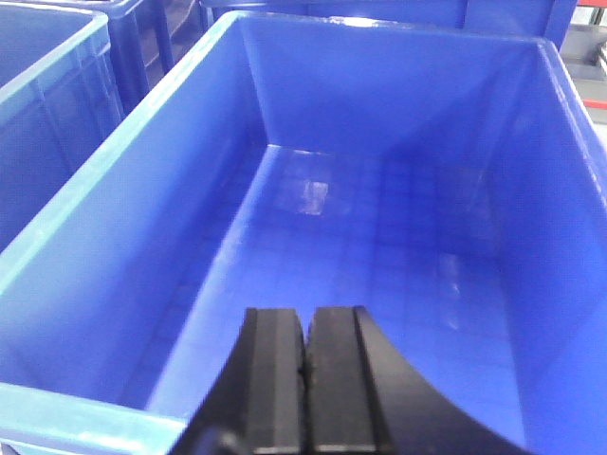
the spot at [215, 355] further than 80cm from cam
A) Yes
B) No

B

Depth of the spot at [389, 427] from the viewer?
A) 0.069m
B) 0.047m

A

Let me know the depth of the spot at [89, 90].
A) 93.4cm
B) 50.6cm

B

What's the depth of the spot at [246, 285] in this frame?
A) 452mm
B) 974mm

A

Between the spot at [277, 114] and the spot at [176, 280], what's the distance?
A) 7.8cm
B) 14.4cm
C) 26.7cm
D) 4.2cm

C

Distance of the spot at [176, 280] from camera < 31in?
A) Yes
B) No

A

